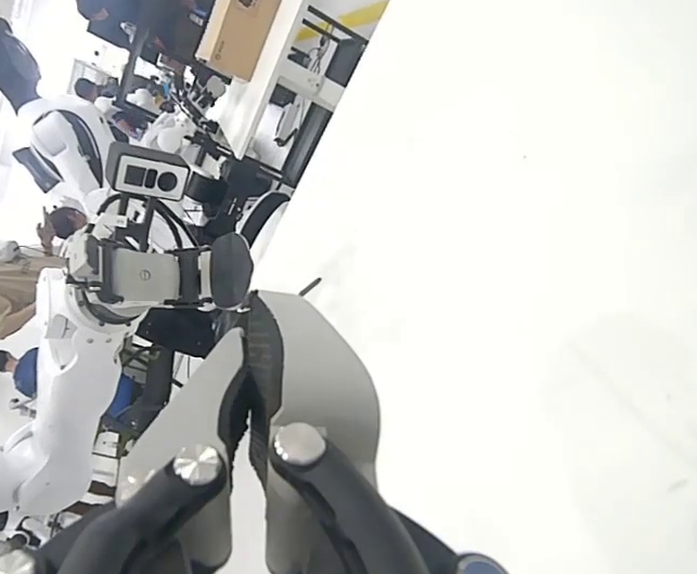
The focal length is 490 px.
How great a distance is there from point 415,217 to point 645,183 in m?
0.175

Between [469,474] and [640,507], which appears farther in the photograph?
[469,474]

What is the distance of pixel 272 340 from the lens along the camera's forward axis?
4.37 inches

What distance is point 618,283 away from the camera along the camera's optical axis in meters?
0.232

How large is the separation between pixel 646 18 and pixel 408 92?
0.228 meters

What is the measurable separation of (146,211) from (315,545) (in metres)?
0.395

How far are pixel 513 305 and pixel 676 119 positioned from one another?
0.106m

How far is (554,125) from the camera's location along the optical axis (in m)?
0.303

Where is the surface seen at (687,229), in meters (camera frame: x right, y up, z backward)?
(0.131, 0.021, -0.216)

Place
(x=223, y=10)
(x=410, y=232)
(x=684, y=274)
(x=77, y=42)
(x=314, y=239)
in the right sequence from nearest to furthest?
(x=684, y=274) → (x=410, y=232) → (x=314, y=239) → (x=223, y=10) → (x=77, y=42)

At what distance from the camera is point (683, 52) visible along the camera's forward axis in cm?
24.9

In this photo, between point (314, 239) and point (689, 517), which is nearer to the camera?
point (689, 517)

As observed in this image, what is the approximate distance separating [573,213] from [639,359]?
0.087 meters

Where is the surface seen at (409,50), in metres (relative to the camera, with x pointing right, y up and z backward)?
(0.053, 0.227, -0.503)

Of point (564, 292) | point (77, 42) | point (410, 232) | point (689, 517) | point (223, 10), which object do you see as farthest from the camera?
point (77, 42)

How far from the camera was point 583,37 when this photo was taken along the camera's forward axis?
1.011 ft

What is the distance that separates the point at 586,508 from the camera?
0.203 metres

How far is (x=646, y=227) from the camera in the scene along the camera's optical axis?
0.231 m

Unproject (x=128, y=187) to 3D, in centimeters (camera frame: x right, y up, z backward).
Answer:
(-19.3, 8.5, -40.2)

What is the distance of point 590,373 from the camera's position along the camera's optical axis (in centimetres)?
22.7

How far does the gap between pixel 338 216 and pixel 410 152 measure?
0.375 feet

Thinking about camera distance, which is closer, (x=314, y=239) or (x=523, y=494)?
(x=523, y=494)

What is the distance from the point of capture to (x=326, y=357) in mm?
106
